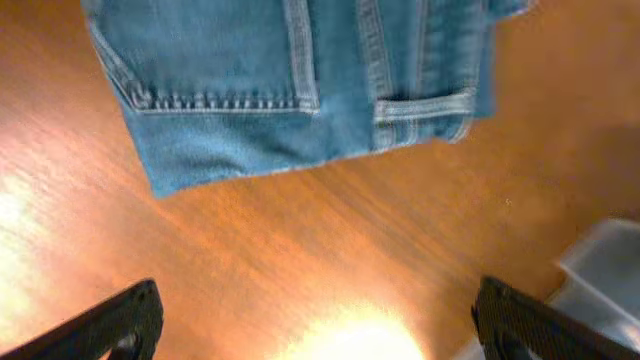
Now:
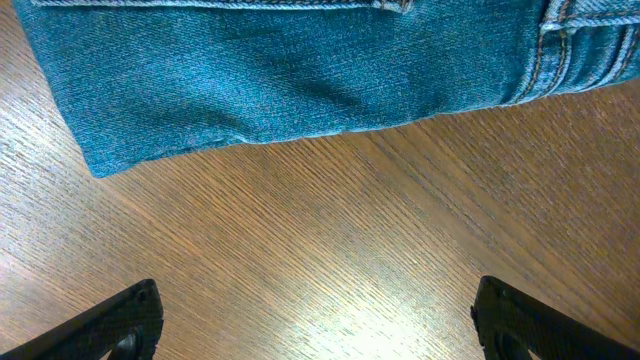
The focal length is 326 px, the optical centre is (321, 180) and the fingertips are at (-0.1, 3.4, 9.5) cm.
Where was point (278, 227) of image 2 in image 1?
[259, 227]
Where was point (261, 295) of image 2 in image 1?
[248, 273]
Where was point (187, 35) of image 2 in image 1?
[211, 125]
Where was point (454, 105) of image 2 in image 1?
[345, 153]
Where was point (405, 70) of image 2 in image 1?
[318, 138]
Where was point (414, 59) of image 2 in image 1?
[322, 133]
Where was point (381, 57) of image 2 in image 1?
[306, 132]
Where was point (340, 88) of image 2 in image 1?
[288, 147]
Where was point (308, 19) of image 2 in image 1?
[270, 116]
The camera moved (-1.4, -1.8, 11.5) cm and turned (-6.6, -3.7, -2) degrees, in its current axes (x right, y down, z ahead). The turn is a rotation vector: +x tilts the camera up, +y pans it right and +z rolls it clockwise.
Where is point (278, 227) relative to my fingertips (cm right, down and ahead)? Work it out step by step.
Match in image 1: (259, 227)
Lens distortion: small
With the camera's turn undone = (259, 227) rotated by (6.6, 3.7, 2) degrees = (280, 187)
Parallax in y = 187 − 227 = -40 px
Pixels from centre = 187 − 180 = 7 px
Depth = (focal length × move down − pixels from centre × move ahead) ÷ parallax = (326 × (-1.8) − 7 × 11.5) ÷ (-40) = (-586.8 − 80.5) ÷ (-40) = -667.3 ÷ (-40) = 16.7 cm
Right of the camera = (x − centre x) × depth ÷ focal length = (278 − 321) × 16.7 ÷ 326 = -2.2 cm
Down from the camera = (y − centre y) × depth ÷ focal length = (227 − 180) × 16.7 ÷ 326 = 2.4 cm
From the fingertips = (right, down, depth) − fingertips = (-2.2, 2.4, 16.7) − (-0.1, 3.4, 9.5) = (-2.1, -1.0, 7.2) cm
Would closing now pinch that exact spot? no
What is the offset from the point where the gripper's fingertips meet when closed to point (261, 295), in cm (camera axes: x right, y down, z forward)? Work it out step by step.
Match in image 1: (248, 273)
Lens distortion: small
With the camera's turn undone = (248, 273) rotated by (6.6, 3.7, 2) degrees = (269, 231)
Parallax in y = 231 − 295 = -64 px
Pixels from centre = 231 − 180 = 51 px
Depth = (focal length × move down − pixels from centre × move ahead) ÷ parallax = (326 × (-1.8) − 51 × 11.5) ÷ (-64) = (-586.8 − 586.5) ÷ (-64) = -1173.3 ÷ (-64) = 18.3 cm
Right of the camera = (x − centre x) × depth ÷ focal length = (261 − 321) × 18.3 ÷ 326 = -3.4 cm
Down from the camera = (y − centre y) × depth ÷ focal length = (295 − 180) × 18.3 ÷ 326 = 6.5 cm
From the fingertips = (right, down, depth) − fingertips = (-3.4, 6.5, 18.3) − (-0.1, 3.4, 9.5) = (-3.3, 3.1, 8.8) cm
Would closing now pinch that exact spot? no
